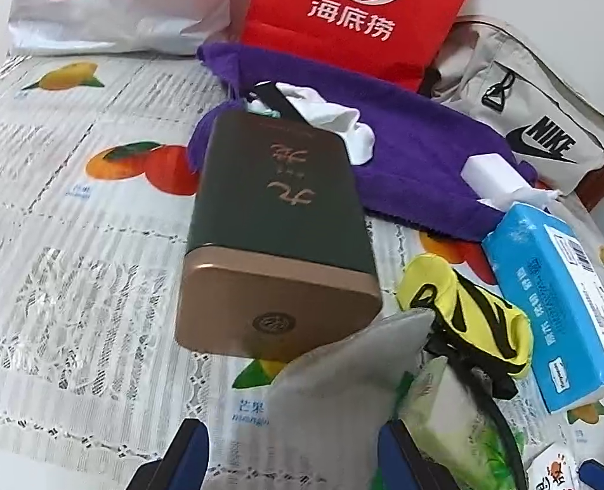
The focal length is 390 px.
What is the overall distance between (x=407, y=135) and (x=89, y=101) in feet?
1.041

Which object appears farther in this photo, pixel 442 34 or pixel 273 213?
pixel 442 34

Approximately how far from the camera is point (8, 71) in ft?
0.990

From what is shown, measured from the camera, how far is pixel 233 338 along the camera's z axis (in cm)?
16.4

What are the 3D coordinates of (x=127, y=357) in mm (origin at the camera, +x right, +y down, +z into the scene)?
(-78, 48, 157)

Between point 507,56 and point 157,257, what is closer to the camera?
point 157,257

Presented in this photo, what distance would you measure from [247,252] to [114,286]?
8.5 centimetres

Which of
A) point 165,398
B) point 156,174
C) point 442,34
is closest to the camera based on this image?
point 165,398

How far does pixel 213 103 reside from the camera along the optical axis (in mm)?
331

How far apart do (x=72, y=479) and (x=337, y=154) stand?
0.661 ft

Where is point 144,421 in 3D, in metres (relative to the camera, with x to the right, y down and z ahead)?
(-0.066, 0.071, 0.140)

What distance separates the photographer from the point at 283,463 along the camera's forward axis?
5.78 inches

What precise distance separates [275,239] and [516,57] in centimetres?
47.6

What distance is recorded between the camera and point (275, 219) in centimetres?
15.7

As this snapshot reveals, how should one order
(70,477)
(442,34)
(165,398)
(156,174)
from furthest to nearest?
(442,34) > (156,174) > (165,398) > (70,477)

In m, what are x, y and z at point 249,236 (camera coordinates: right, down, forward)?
(-0.020, -0.004, 0.146)

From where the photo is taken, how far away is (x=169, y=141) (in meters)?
0.272

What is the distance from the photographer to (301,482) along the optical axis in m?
0.143

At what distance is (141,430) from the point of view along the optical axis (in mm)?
137

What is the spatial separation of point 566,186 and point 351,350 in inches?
22.68

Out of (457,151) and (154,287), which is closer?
(154,287)

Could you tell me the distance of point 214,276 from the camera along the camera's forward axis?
0.135 meters

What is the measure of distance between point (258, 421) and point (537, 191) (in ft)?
0.905
